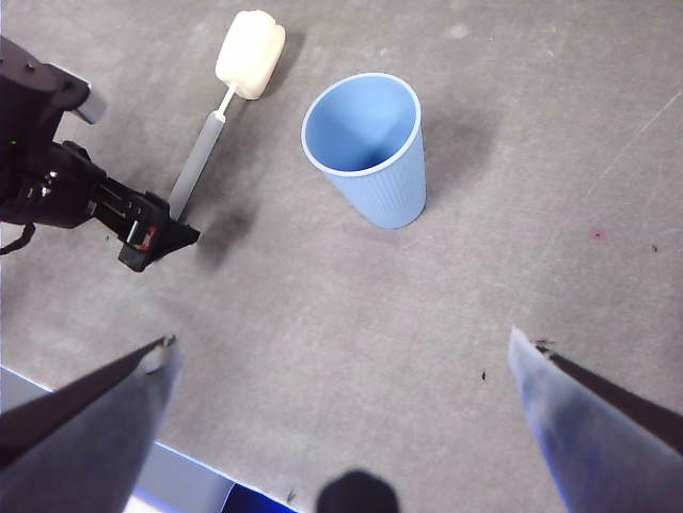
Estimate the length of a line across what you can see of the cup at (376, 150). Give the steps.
True size ≈ 7.6 cm
Edges: (307, 156), (422, 147)
Size in the image = √((422 - 307)² + (156 - 147)²) = 115 px
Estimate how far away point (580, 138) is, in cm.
38.6
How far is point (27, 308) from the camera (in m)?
0.49
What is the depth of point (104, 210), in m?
0.36
